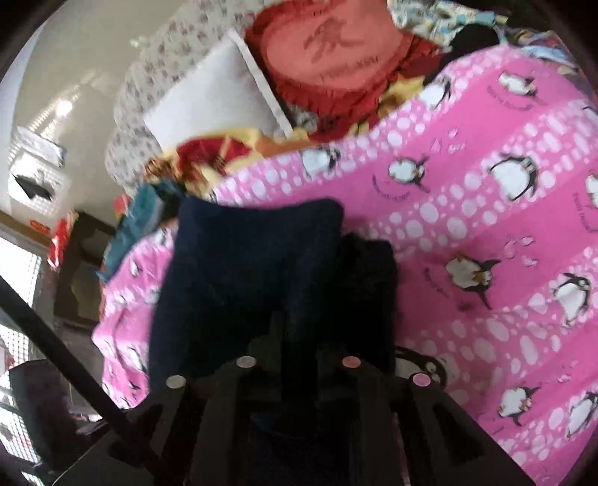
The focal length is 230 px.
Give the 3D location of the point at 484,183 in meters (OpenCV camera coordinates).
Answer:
(0.180, -0.071, 0.154)

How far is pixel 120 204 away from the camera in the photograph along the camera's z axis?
1.08 metres

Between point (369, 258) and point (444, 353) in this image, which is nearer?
point (444, 353)

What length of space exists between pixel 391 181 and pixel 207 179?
0.36 m

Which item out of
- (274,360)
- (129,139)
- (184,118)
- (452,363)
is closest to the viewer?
(274,360)

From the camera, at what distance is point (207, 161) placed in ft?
1.50

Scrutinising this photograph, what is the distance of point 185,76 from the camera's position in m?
0.43

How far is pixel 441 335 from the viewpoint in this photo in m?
0.12

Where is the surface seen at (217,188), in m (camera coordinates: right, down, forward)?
(-0.118, -0.106, 0.325)

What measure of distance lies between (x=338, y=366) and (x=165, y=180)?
65.0cm

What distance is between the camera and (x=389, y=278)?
0.16 m

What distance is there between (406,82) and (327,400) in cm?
42.4

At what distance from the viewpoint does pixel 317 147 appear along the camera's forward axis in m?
0.28

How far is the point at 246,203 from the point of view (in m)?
0.31

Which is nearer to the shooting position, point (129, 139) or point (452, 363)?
point (452, 363)

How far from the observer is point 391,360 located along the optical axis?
0.406 ft

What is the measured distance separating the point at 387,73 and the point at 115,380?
88.5 cm

